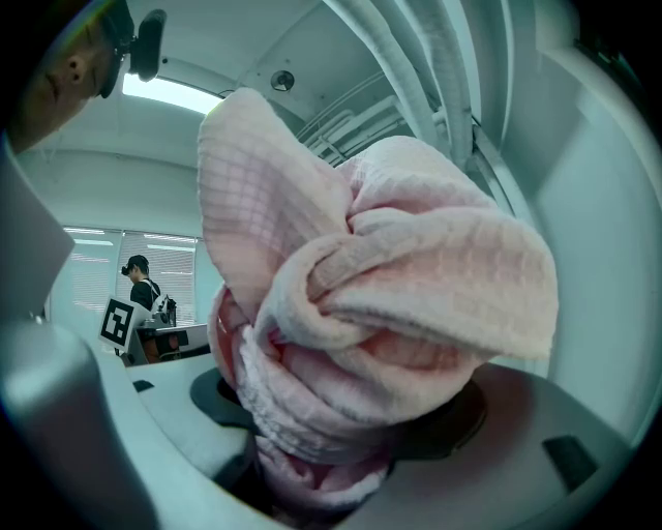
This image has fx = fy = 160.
**Question:** How far does the surface at (224,375) lie from the point of view of this shot (centimeters)?
**Answer:** Roughly 8.0 cm from the viewpoint.

**Question:** How far does the surface at (356,295) lie from the point of view of this shot (centimeters)?
**Answer:** Roughly 6.3 cm from the viewpoint.

**Question:** How far does the surface at (296,375) lie from the point of view of this shot (centimeters)?
**Answer:** Roughly 7.4 cm from the viewpoint.

**Question:** How far does the surface at (347,282) lie from the point of view of this shot (centimeters)?
**Answer:** Roughly 6.8 cm from the viewpoint.

**Question:** How far does the surface at (331,308) lie from the point of view of this shot (centimeters)?
**Answer:** Roughly 6.5 cm from the viewpoint.

**Question:** How far does the surface at (309,290) lie from the point of view of this shot (centimeters)?
**Answer:** Roughly 6.9 cm from the viewpoint.

**Question:** Checking: how far is the surface at (354,322) from my camera right now (centimeters)?
**Answer:** Maybe 6.4 cm.

